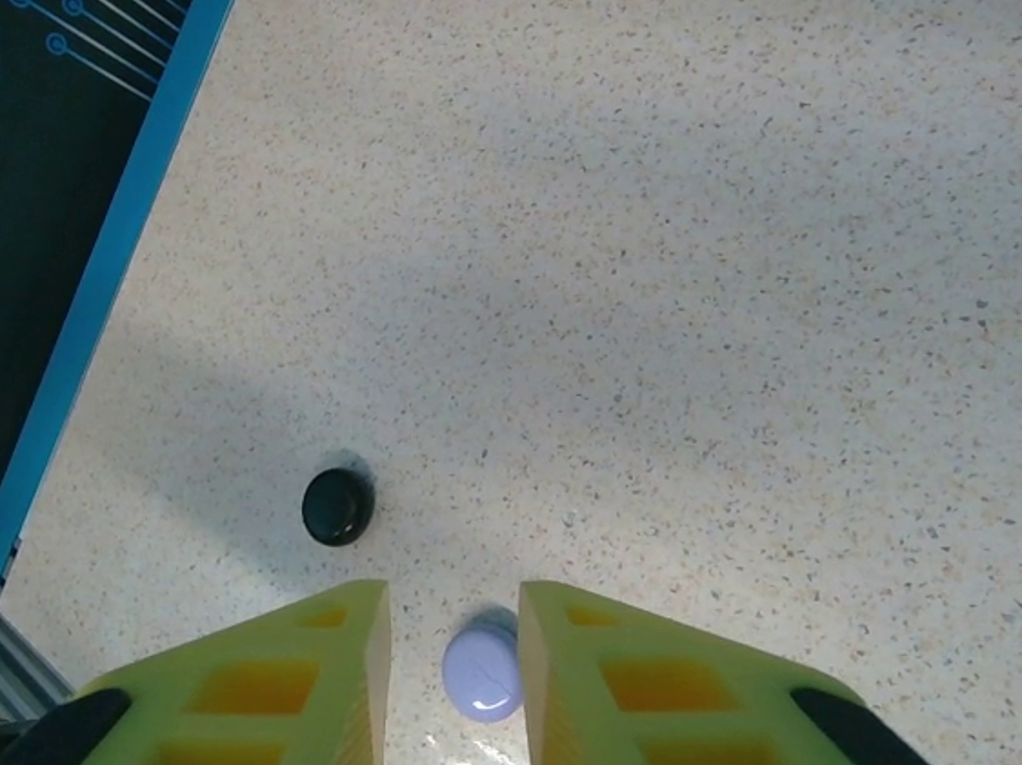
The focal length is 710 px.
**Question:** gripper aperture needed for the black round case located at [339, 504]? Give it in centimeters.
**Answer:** 4.6 cm

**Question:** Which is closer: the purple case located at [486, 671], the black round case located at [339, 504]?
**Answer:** the purple case

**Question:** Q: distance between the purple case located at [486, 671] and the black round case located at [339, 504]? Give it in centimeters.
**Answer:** 13.4 cm

